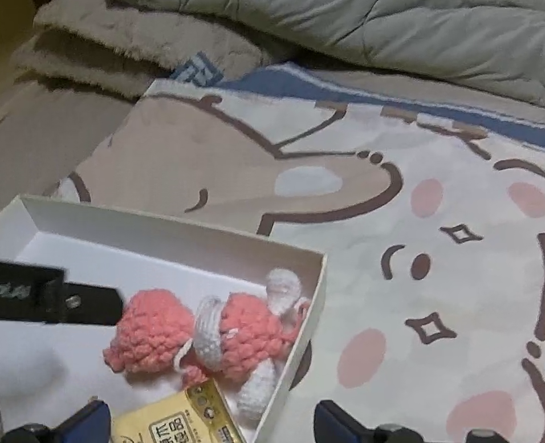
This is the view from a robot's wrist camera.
[INFO] nearer of the spot at pixel (431,71) and the spot at pixel (58,230): the spot at pixel (58,230)
[INFO] the spot at pixel (387,417) distance from the spot at pixel (431,71): 50 cm
[INFO] the spot at pixel (166,188) depth estimate: 44 cm
